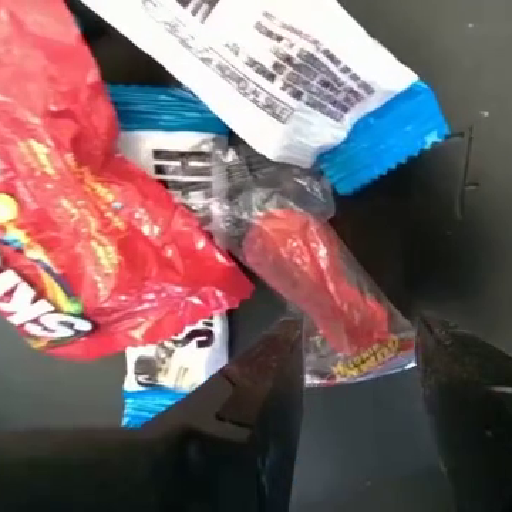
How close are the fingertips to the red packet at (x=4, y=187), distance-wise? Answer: The fingertips are 8 centimeters from the red packet at (x=4, y=187).
